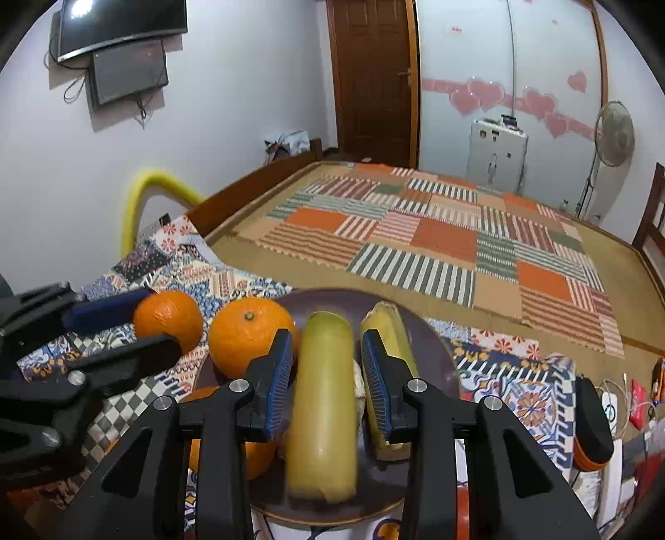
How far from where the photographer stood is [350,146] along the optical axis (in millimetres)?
2496

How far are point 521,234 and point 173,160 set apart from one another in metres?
1.578

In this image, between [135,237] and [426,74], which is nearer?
[135,237]

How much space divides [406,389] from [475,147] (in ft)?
5.344

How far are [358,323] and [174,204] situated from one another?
136.4 cm

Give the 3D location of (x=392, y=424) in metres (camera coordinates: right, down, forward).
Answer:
(0.020, 0.044, 0.065)

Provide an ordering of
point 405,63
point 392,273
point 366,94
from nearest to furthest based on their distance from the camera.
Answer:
1. point 392,273
2. point 405,63
3. point 366,94

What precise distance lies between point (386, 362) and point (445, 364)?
0.103 metres

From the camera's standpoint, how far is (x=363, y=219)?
75.0 centimetres

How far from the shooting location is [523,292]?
470 mm

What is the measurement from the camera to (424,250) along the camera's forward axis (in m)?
0.614

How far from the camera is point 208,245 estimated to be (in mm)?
719

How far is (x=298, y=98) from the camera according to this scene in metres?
1.857

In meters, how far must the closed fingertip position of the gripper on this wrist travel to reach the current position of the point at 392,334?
0.060

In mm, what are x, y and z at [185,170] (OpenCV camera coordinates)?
(-767, -584, 1182)

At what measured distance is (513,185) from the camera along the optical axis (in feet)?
3.823

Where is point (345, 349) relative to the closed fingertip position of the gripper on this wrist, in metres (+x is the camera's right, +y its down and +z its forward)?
(0.011, 0.006, 0.014)

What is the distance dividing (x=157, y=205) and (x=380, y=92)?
2.155m

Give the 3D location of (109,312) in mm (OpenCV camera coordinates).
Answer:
(-110, 19, 96)

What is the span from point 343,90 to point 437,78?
114.0 centimetres

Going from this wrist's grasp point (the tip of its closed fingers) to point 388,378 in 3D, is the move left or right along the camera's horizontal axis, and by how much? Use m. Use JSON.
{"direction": "right", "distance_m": 0.021}

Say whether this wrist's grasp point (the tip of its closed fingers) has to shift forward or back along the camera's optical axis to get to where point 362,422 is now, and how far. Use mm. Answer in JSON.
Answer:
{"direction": "forward", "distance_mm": 22}

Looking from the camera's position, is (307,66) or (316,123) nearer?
(307,66)

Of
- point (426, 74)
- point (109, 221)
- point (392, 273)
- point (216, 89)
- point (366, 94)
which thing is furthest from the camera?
point (366, 94)

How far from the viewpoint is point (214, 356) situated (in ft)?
0.535

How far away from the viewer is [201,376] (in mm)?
174
